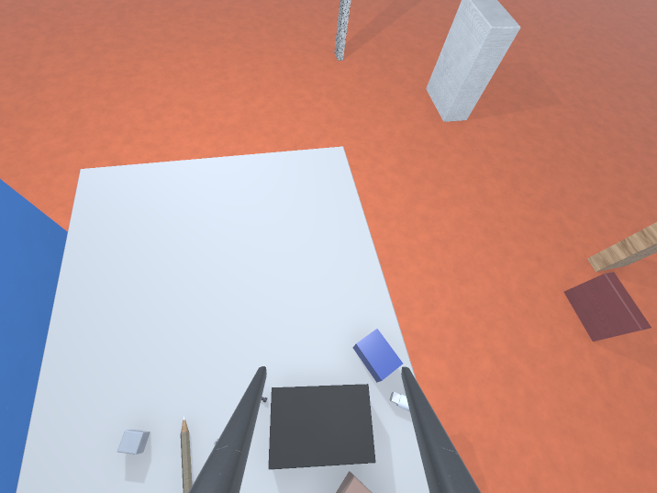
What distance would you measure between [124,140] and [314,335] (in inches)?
70.16

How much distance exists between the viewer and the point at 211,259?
52.1 centimetres

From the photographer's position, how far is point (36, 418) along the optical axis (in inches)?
15.57

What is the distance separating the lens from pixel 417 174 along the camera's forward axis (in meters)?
1.768

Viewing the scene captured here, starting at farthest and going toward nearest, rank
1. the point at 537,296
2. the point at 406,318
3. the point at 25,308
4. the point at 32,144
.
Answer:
the point at 32,144, the point at 537,296, the point at 406,318, the point at 25,308

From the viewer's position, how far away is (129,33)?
7.035 feet

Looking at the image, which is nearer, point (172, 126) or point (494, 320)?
point (494, 320)

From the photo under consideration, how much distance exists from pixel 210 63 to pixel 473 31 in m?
1.620

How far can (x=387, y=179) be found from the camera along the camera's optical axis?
5.679 feet

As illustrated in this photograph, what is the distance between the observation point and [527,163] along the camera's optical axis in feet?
6.213

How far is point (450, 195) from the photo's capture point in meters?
1.719

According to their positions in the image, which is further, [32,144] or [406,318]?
[32,144]

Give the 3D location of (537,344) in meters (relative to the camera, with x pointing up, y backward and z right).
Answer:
(-0.433, -1.359, 0.919)

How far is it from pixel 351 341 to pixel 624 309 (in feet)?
4.536

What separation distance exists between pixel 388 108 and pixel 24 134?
207.4 centimetres

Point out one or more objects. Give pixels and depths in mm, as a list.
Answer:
- plug (399, 400): 432 mm
- cube (133, 442): 375 mm
- block (377, 355): 441 mm
- pencil (185, 458): 382 mm
- box (320, 426): 380 mm

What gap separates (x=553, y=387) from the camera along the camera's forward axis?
1279 millimetres

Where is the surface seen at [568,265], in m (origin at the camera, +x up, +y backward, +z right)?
(-0.099, -1.570, 1.219)
